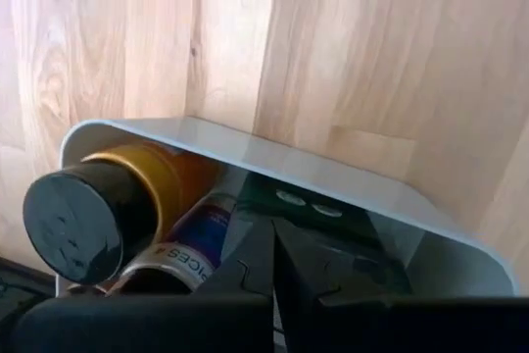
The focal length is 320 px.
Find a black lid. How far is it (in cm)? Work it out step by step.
Position in the image: (90, 215)
Edge pixels: (43, 259), (130, 172)
Size in pixels = √((130 - 43)² + (259 - 172)²) = 123 px
Real size ≈ 4.5 cm
Distance from the camera = focal length · real size / size in pixels = 320 · 4.5 / 123 = 11.7 cm
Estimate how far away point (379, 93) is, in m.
0.173
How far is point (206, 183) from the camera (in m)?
0.175
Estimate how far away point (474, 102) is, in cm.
16.2
